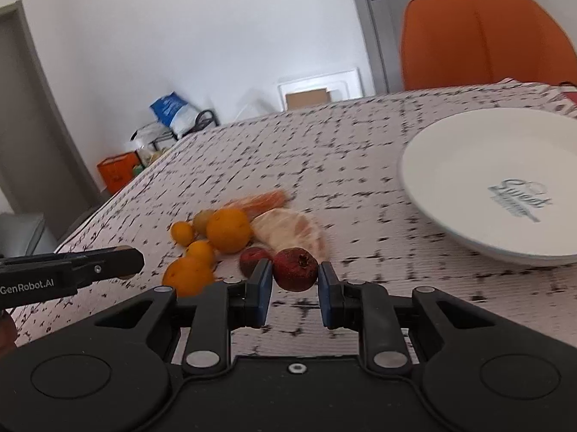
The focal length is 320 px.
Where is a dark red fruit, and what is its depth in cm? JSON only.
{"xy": [296, 266], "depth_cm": 12.7}
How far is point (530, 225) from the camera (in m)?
0.180
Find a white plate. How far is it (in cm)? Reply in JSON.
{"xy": [527, 187], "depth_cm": 21.0}
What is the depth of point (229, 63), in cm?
176.6
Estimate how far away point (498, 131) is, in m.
0.257
